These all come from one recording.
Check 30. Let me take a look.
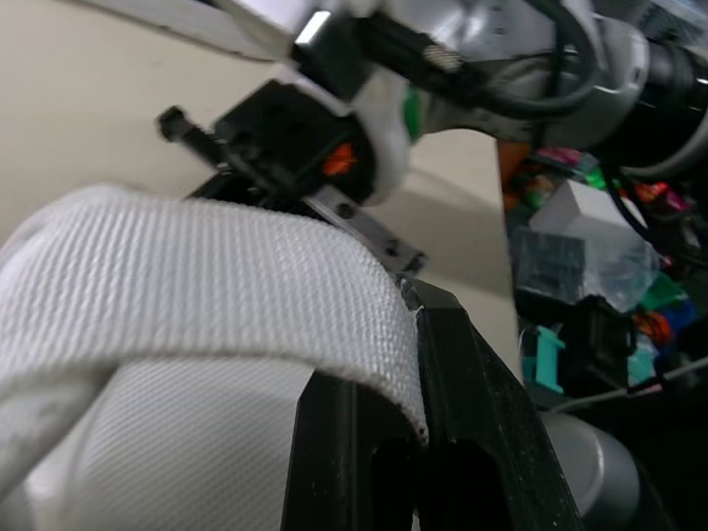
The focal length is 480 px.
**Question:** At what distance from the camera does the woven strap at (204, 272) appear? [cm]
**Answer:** 5.6 cm

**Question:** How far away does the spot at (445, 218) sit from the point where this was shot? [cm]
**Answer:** 29.1 cm

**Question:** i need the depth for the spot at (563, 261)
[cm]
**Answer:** 116.2 cm

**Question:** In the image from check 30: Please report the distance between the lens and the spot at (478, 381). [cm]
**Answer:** 6.4 cm

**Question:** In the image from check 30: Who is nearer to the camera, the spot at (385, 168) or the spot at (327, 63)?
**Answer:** the spot at (327, 63)

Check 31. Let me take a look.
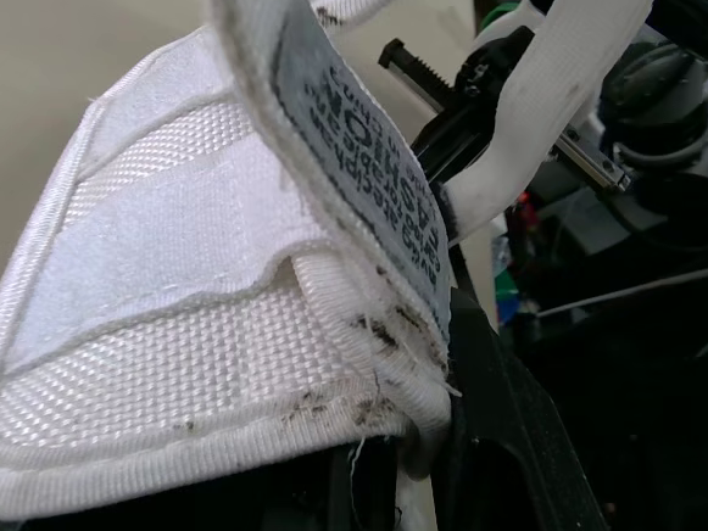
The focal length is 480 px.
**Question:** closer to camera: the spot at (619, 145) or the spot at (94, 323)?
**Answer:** the spot at (94, 323)

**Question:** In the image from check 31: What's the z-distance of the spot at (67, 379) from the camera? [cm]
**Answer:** 6.0 cm

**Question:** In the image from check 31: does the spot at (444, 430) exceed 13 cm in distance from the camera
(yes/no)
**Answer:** no

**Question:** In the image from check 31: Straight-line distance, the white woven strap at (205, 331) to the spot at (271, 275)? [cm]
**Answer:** 1.0 cm

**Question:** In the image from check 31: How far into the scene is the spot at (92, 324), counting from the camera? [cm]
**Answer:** 6.4 cm

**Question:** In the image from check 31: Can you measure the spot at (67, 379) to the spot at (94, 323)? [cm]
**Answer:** 0.8 cm

